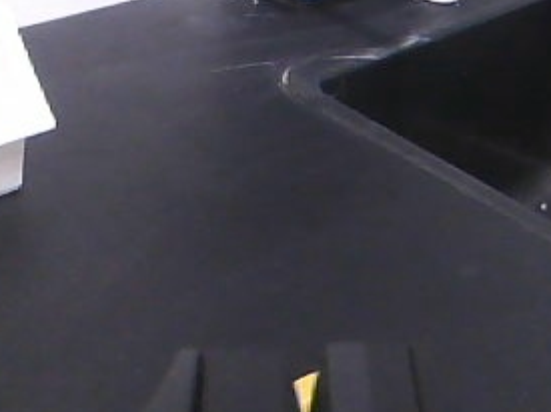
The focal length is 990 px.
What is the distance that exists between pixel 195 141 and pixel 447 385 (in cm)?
27.8

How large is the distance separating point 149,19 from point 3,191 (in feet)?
0.973

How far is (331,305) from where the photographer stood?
22.64 inches

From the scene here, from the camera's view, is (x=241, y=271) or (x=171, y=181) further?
(x=171, y=181)

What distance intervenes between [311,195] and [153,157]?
0.378ft

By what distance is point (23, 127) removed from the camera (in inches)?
23.43

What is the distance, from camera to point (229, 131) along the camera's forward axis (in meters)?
0.729

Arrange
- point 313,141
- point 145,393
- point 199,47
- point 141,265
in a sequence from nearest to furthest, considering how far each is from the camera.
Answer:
point 145,393
point 141,265
point 313,141
point 199,47

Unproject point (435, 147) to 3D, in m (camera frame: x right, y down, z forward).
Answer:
(0.160, -0.059, 0.977)

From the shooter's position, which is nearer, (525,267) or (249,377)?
(249,377)

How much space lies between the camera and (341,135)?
2.427ft

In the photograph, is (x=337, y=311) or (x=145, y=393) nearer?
(x=145, y=393)

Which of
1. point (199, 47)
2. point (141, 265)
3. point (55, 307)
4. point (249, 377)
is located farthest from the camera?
point (199, 47)

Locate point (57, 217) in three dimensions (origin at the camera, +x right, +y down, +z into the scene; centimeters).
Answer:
(-13.6, 0.7, 62.4)

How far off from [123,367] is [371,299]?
0.498 ft

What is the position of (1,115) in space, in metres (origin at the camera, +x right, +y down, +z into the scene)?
(-0.171, -0.057, 0.623)

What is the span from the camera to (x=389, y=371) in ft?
0.358

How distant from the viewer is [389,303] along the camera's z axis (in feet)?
1.907

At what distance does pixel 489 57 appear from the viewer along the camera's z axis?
3.221 ft

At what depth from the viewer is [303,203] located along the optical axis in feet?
2.161

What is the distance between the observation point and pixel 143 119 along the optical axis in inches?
28.82

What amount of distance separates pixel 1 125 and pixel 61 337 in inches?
5.44

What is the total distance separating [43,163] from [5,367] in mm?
197
